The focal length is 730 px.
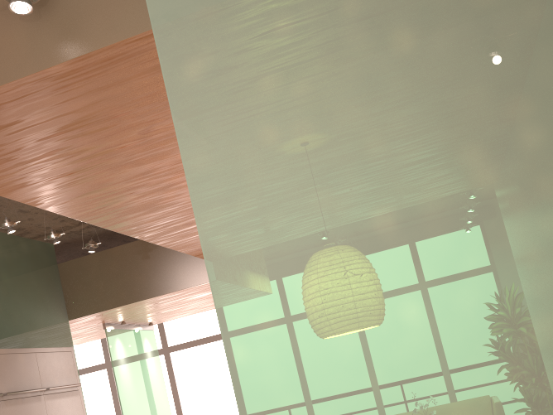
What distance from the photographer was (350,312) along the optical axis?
3.48 ft

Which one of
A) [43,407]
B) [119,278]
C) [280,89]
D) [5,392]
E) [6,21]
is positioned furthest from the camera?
[119,278]

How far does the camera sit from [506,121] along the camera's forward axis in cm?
106

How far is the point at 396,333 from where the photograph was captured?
41.0 inches

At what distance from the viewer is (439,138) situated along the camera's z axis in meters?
1.07

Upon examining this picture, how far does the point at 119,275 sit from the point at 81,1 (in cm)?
470

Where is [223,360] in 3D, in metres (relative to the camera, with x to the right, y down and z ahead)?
(-0.81, 2.35, 11.06)

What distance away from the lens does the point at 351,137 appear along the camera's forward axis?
1.11 m

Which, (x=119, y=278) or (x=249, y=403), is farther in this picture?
(x=119, y=278)

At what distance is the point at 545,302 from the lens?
100 cm

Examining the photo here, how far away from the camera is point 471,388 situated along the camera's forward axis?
1.00 m

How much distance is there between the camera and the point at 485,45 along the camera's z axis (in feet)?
3.55

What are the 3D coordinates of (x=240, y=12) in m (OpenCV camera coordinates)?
(-0.06, -0.30, 1.18)

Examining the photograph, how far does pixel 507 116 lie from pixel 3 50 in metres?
1.99

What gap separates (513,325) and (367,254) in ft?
0.73

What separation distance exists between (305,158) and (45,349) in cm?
511

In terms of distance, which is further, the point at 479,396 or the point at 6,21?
the point at 6,21

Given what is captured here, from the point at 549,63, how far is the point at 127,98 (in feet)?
6.77

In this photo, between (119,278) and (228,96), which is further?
(119,278)

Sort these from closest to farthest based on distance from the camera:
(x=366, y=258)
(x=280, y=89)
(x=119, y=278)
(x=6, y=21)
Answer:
(x=366, y=258), (x=280, y=89), (x=6, y=21), (x=119, y=278)

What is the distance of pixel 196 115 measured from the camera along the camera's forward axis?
3.85 feet

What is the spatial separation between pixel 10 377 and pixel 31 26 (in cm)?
338

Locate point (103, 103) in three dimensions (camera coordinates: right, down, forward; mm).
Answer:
(-670, -400, 2854)
